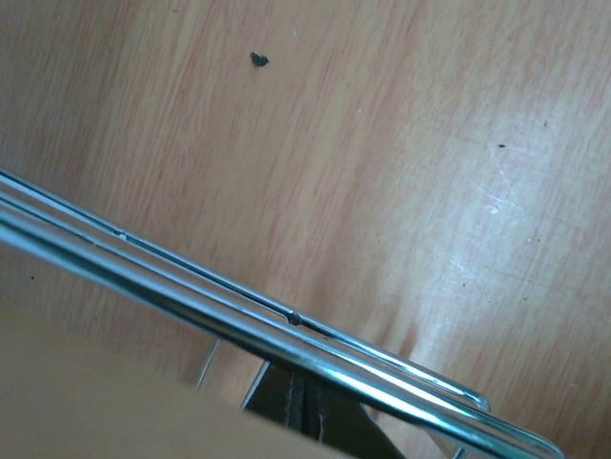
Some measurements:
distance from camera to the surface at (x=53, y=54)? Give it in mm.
115 millimeters
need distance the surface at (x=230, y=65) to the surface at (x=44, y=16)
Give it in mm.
58 millimeters
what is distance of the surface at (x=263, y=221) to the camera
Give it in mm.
124 millimeters
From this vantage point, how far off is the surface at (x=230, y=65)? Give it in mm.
117 millimeters
